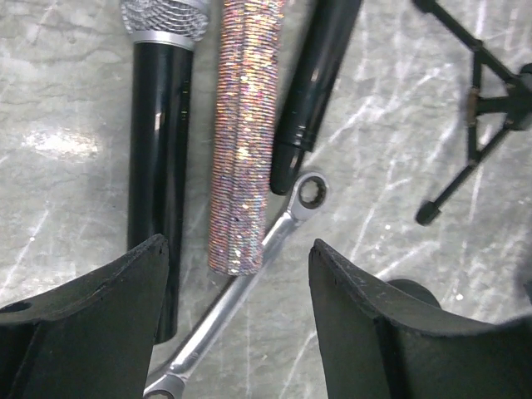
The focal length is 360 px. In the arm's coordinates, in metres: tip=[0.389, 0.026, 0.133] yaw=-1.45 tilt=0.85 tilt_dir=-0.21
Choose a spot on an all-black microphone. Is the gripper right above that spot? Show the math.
All-black microphone: pixel (315, 75)
Spot straight below the gripper: (188, 210)
Error right in the picture ~ 0.081 m
Error up in the picture ~ 0.095 m
Picture right, in the arm's axes = (cos(yaw), sin(yaw)) = (cos(-1.45), sin(-1.45)) = (0.121, -0.993)
Picture up, in the arm's axes = (-sin(yaw), cos(yaw)) = (0.993, 0.121)
Move = error right * picture right + error up * picture up = 0.081 * (0.121, -0.993) + 0.095 * (0.993, 0.121) = (0.104, -0.069) m
Target = tip + move = (0.389, 0.026) + (0.104, -0.069) = (0.493, -0.043) m
Length of the move = sqrt(0.104**2 + (-0.069)**2) = 0.125 m
Lined up (within 0.02 m)? 0.125 >= 0.02, so no
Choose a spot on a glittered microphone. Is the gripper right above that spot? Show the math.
Glittered microphone: pixel (244, 134)
Spot straight below the gripper: (188, 210)
Error right in the picture ~ 0.027 m
Error up in the picture ~ 0.052 m
Picture right, in the arm's axes = (cos(yaw), sin(yaw)) = (cos(-1.45), sin(-1.45)) = (0.121, -0.993)
Picture up, in the arm's axes = (-sin(yaw), cos(yaw)) = (0.993, 0.121)
Move = error right * picture right + error up * picture up = 0.027 * (0.121, -0.993) + 0.052 * (0.993, 0.121) = (0.055, -0.021) m
Target = tip + move = (0.389, 0.026) + (0.055, -0.021) = (0.444, 0.005) m
Length of the move = sqrt(0.055**2 + (-0.021)**2) = 0.059 m
Lined up (within 0.02 m)? 0.059 >= 0.02, so no
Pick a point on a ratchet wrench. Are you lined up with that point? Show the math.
Ratchet wrench: pixel (235, 291)
Spot straight below the gripper: (188, 210)
Error right in the picture ~ 0.036 m
Error up in the picture ~ -0.064 m
Picture right, in the arm's axes = (cos(yaw), sin(yaw)) = (cos(-1.45), sin(-1.45)) = (0.121, -0.993)
Picture up, in the arm's axes = (-sin(yaw), cos(yaw)) = (0.993, 0.121)
Move = error right * picture right + error up * picture up = 0.036 * (0.121, -0.993) + (-0.064) * (0.993, 0.121) = (-0.059, -0.043) m
Target = tip + move = (0.389, 0.026) + (-0.059, -0.043) = (0.330, -0.017) m
Length of the move = sqrt((-0.059)**2 + (-0.043)**2) = 0.073 m
Lined up (within 0.02 m)? 0.073 >= 0.02, so no
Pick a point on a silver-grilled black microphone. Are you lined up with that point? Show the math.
Silver-grilled black microphone: pixel (157, 125)
Spot straight below the gripper: (188, 210)
Error right in the picture ~ -0.026 m
Error up in the picture ~ 0.055 m
Picture right, in the arm's axes = (cos(yaw), sin(yaw)) = (cos(-1.45), sin(-1.45)) = (0.121, -0.993)
Picture up, in the arm's axes = (-sin(yaw), cos(yaw)) = (0.993, 0.121)
Move = error right * picture right + error up * picture up = -0.026 * (0.121, -0.993) + 0.055 * (0.993, 0.121) = (0.051, 0.032) m
Target = tip + move = (0.389, 0.026) + (0.051, 0.032) = (0.440, 0.058) m
Length of the move = sqrt(0.051**2 + 0.032**2) = 0.060 m
Lined up (within 0.02 m)? 0.060 >= 0.02, so no
